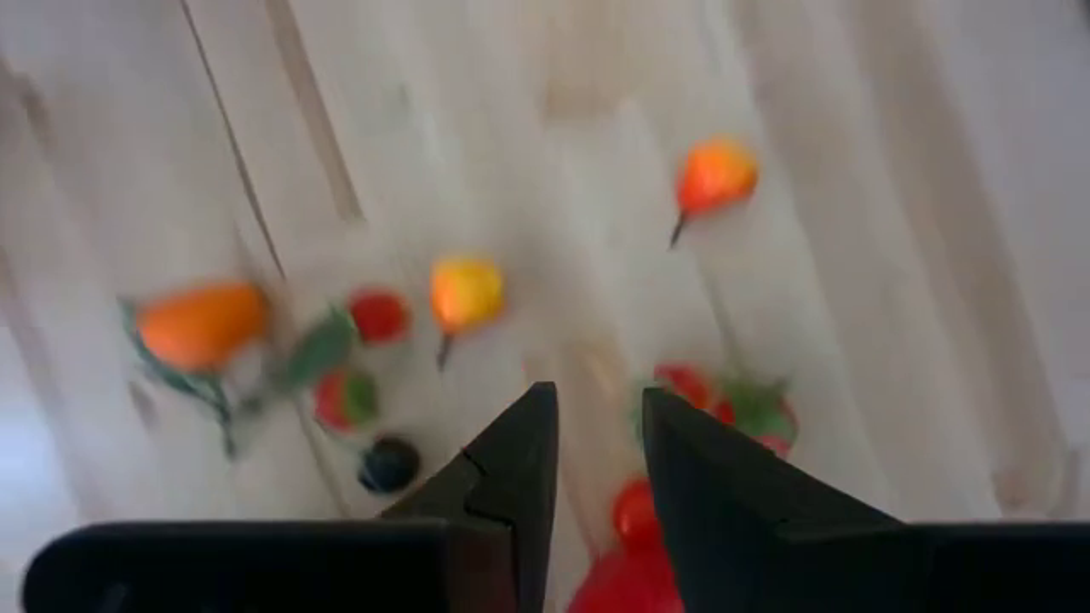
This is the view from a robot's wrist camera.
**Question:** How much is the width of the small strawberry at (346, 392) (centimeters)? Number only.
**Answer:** 2.5

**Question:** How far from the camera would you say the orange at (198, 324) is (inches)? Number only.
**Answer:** 8.3

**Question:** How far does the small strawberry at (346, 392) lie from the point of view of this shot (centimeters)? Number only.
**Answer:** 23.7

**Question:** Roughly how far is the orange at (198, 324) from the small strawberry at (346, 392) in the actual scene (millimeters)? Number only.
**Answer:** 62

